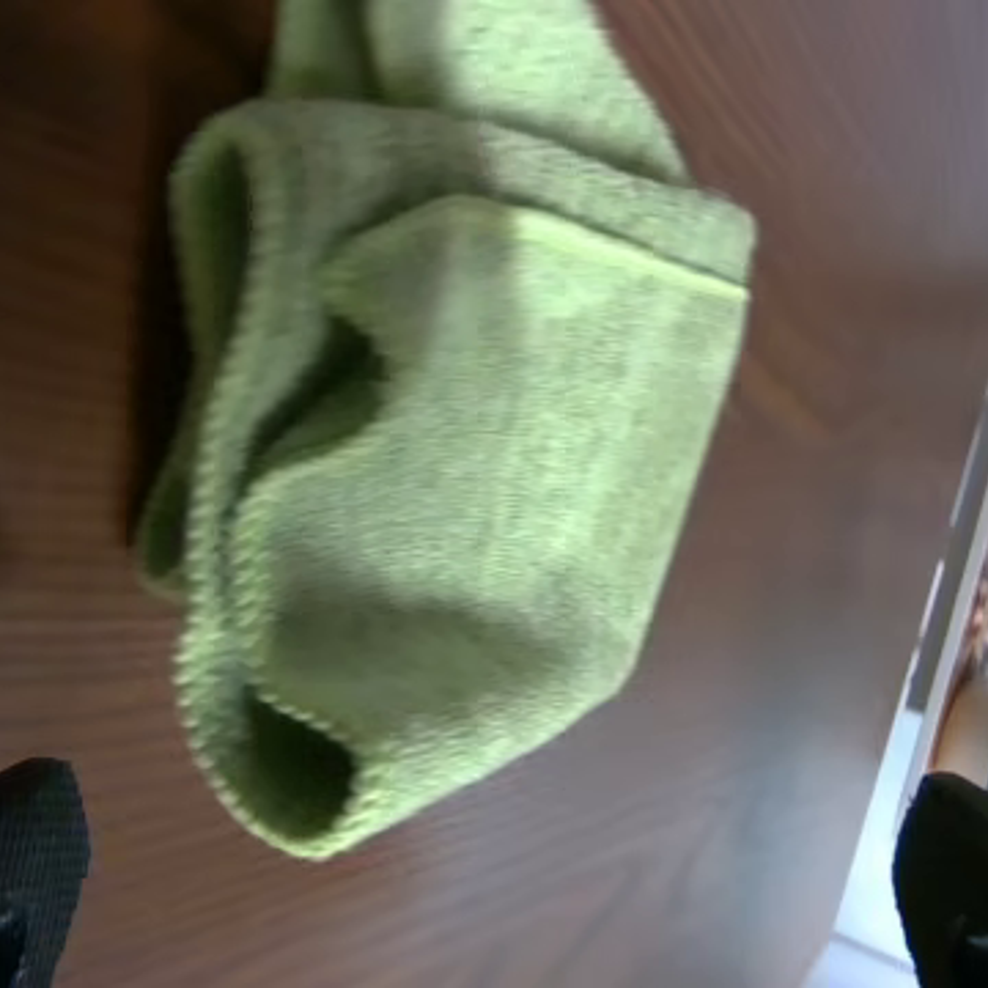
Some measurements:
Along the gripper's pointing direction, the green cloth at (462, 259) lies ahead of the fingertips by 6.3 centimetres.
In the camera picture, the jaws need to travel toward the green cloth by going up.
